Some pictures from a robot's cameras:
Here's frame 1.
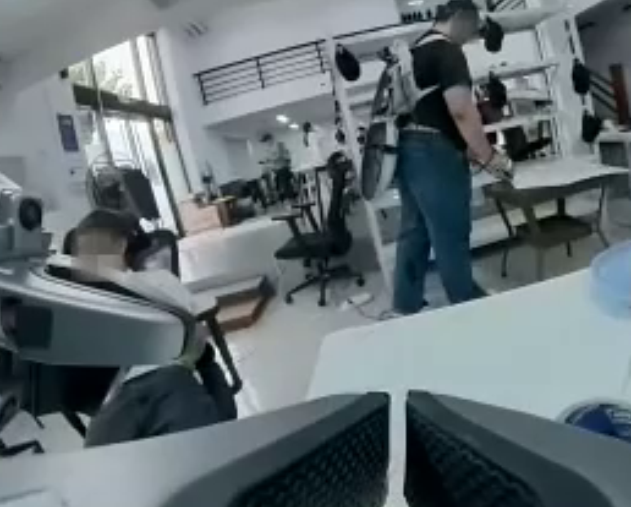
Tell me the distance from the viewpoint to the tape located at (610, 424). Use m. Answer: 0.27 m.
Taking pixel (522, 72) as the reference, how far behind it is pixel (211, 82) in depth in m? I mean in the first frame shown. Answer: 2.86 m.
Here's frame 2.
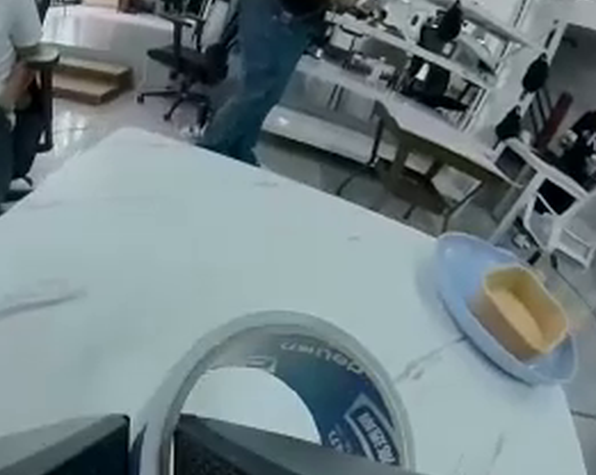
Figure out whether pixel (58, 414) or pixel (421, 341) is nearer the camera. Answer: Pixel (58, 414).
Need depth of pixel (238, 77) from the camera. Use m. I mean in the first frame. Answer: 5.24 m.
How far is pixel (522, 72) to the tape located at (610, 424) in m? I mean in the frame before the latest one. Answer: 3.03 m.
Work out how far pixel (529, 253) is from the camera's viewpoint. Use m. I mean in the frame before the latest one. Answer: 2.48 m.
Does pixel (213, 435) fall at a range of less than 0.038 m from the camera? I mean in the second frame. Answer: No.
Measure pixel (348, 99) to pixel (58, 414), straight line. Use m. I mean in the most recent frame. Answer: 3.55 m.
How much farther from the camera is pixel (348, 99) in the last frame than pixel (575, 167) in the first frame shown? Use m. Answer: 1.47 m.
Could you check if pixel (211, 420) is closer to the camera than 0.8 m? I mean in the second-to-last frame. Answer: No.
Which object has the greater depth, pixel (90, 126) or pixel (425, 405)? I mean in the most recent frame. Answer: Pixel (90, 126).
